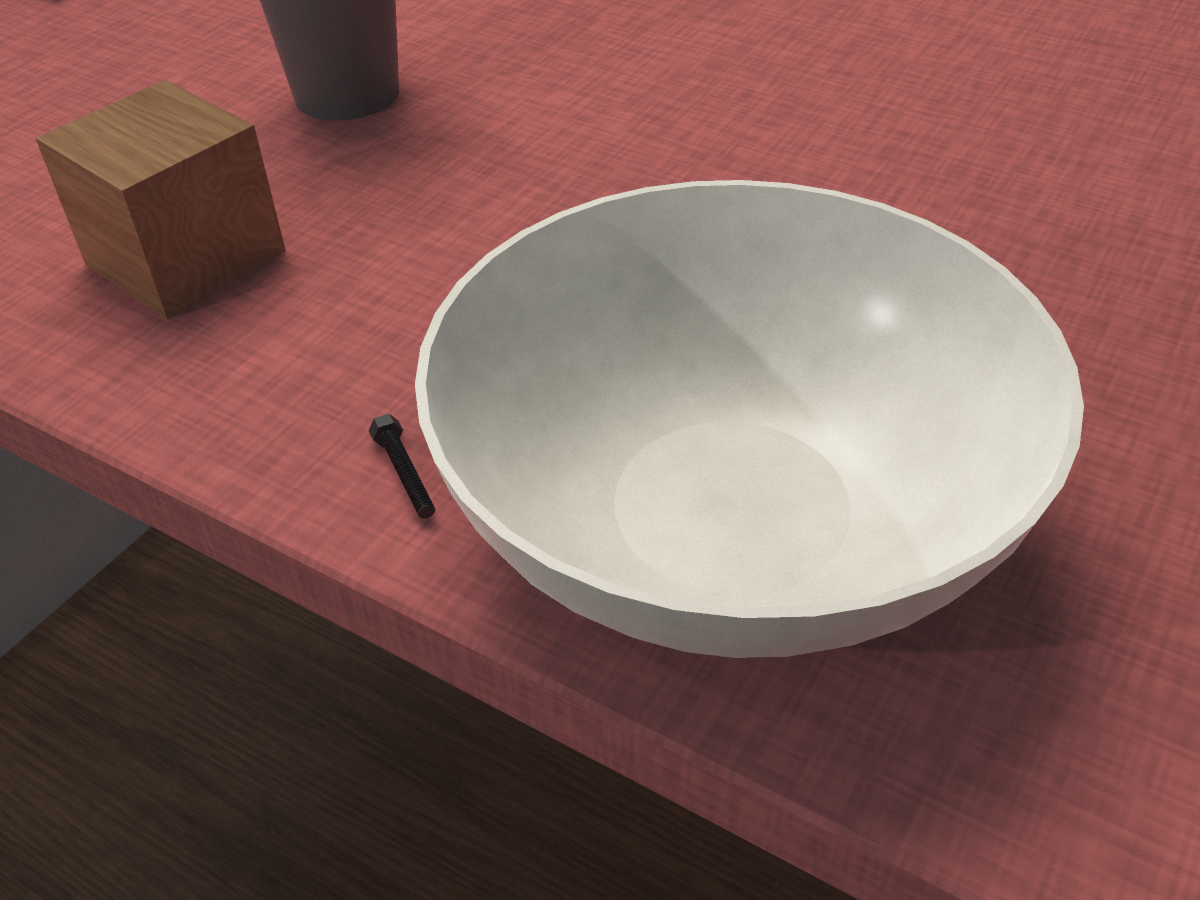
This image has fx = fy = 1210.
Query: Let me check the distance from the bowl at pixel <748, 413> to the cube at pixel <165, 195>. Answer in a sentence.
Result: A string stretched from the bowl at pixel <748, 413> to the cube at pixel <165, 195> would measure 22.5 cm.
Query: Pixel <202, 196> is less than 30 cm from camera, true? Yes or no?
Result: no
Query: Quick one: pixel <1015, 461> or the bowl at pixel <748, 413>, which is farther out from the camera? Answer in a sentence.
Result: Between the bowl at pixel <748, 413> and pixel <1015, 461>, the object deeper in the scene is the bowl at pixel <748, 413>.
Query: Please tell me the depth of the bolt at pixel <402, 462> as seen from the camera. Answer in a sentence.
Result: The scene depth at the bolt at pixel <402, 462> is 39.7 cm.
